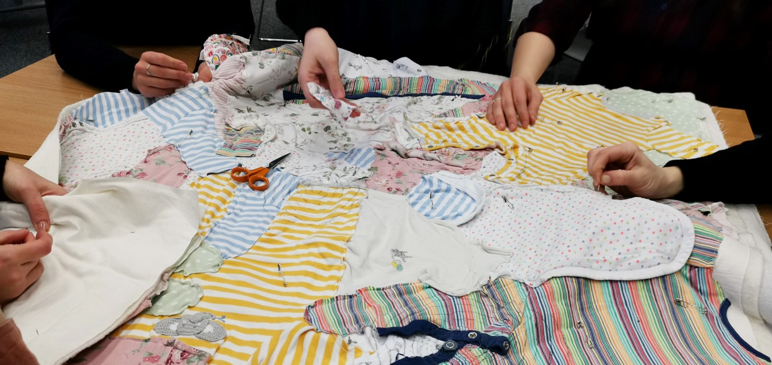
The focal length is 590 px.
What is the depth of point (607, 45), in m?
1.386
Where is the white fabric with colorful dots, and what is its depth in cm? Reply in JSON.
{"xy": [580, 234], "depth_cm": 80.2}
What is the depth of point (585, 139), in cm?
112.2
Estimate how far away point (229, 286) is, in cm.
78.7
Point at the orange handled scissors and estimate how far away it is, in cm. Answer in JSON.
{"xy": [255, 173], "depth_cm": 98.0}
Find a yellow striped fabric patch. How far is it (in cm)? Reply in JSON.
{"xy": [561, 138], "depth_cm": 111.8}
